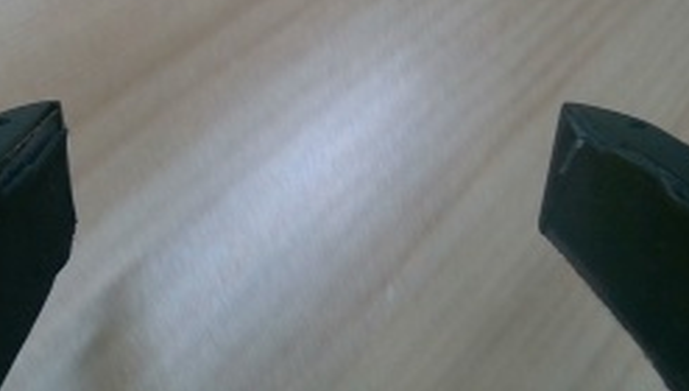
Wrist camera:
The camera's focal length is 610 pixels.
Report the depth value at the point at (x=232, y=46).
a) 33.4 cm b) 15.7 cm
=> b) 15.7 cm
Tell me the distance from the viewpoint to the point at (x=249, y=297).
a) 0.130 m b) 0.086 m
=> a) 0.130 m
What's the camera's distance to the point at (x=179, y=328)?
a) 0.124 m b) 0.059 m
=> a) 0.124 m
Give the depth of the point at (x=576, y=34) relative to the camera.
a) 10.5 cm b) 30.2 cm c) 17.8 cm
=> c) 17.8 cm
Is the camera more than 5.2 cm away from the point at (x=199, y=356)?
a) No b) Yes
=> b) Yes
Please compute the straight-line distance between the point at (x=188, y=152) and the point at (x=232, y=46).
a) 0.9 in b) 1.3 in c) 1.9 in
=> b) 1.3 in
